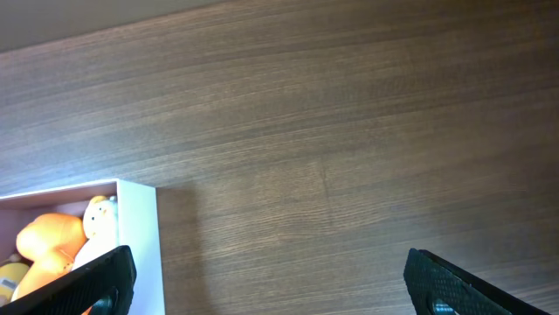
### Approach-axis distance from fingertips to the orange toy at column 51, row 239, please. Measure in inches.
~7.2 in.

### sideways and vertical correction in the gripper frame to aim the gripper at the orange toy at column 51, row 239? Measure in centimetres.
Left 26.4 cm, down 15.2 cm.

